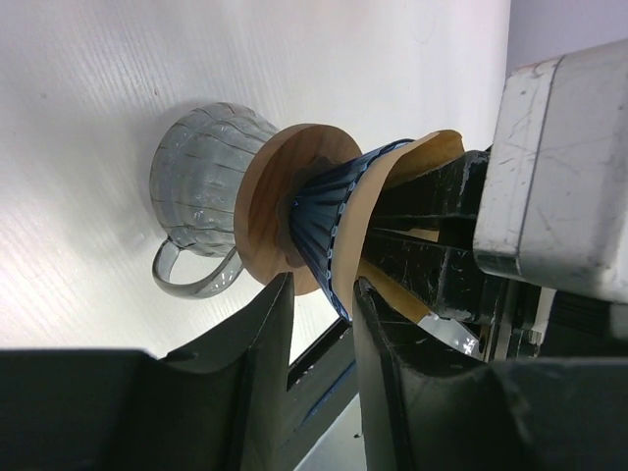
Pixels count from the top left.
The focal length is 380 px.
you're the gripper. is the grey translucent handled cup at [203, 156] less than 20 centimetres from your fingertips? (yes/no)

yes

